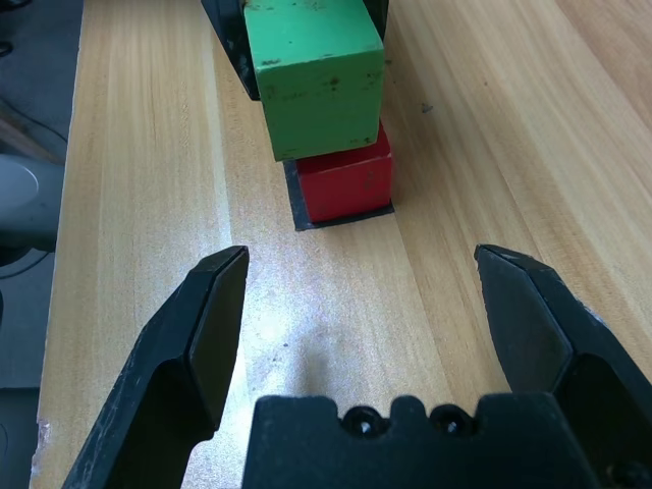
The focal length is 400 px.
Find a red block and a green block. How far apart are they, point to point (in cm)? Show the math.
Red block: pixel (344, 183), depth ~ 17.4 cm
Green block: pixel (318, 53), depth ~ 12.2 cm
Offset in the image plane ~ 3.4 cm
Depth offset = 17.4 - 12.2 = 5.2 cm
Distance = sqrt(offset in the image plane**2 + depth offset**2) = sqrt(3.4**2 + 5.2**2) = 6.2 cm
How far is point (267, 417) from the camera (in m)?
0.061
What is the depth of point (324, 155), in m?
0.168
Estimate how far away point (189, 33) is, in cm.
27.4
